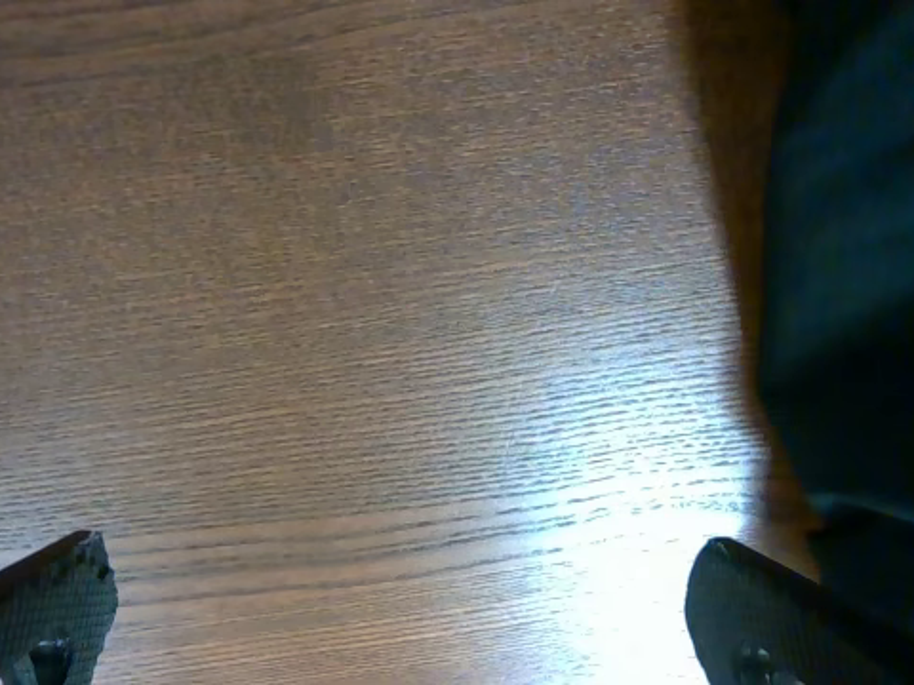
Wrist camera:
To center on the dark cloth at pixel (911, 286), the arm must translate right.
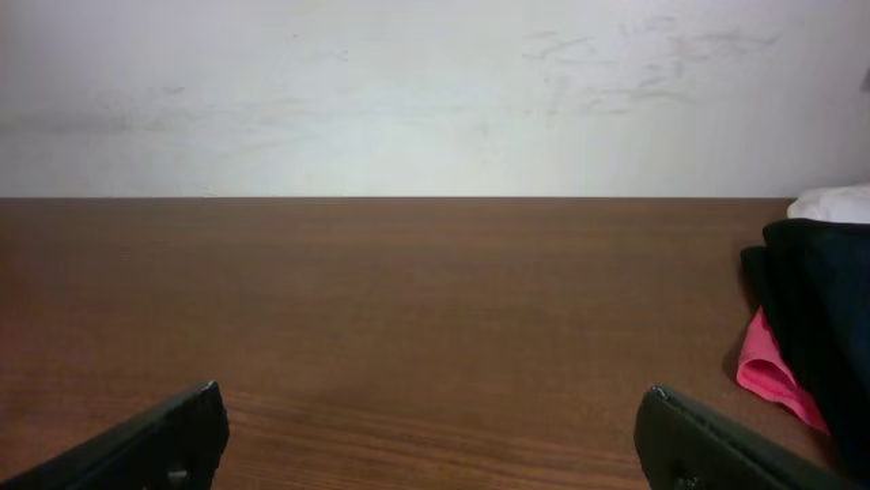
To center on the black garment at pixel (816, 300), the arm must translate right.
